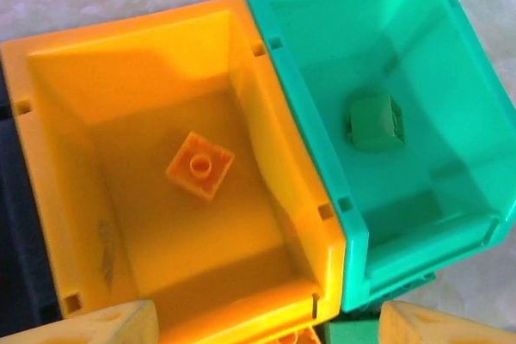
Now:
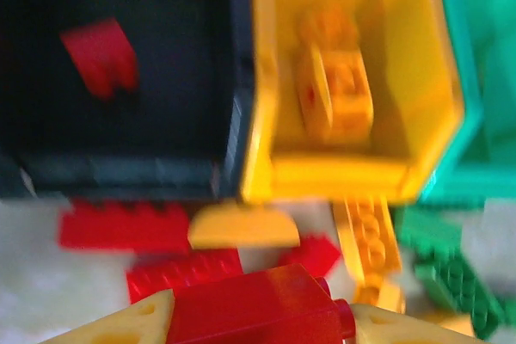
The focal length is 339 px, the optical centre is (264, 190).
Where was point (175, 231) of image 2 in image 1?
out of view
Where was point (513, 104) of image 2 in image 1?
[439, 137]
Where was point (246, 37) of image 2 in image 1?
[41, 273]
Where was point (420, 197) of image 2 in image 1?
[341, 311]
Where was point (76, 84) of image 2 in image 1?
out of view
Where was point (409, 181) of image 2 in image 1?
[320, 307]
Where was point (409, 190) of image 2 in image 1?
[325, 313]
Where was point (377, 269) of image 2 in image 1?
out of view
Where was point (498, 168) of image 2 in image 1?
[430, 241]
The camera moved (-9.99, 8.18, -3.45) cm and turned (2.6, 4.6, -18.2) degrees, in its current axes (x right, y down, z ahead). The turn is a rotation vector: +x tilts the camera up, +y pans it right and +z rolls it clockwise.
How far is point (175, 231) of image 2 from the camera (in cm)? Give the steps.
Match in image 1: out of view, so can't triangulate
Depth ≈ 18.2 cm
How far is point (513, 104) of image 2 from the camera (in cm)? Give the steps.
Match in image 1: (439, 137)
Lens distortion: small
With the camera's turn undone = (439, 137) rotated by (-2.6, -4.6, 18.2) degrees = (411, 205)
Disparity in x = 411 - 513 = -102 px
Pixels from centre = 411 - 264 = 147 px
Depth = (focal length × move right - pixels from centre × move ahead) / disparity = (339 × (-9.99) - 147 × (-3.45)) / (-102) = (-3386.61 - (-507.15)) / (-102) = -2879.46 / (-102) = 28.2 cm
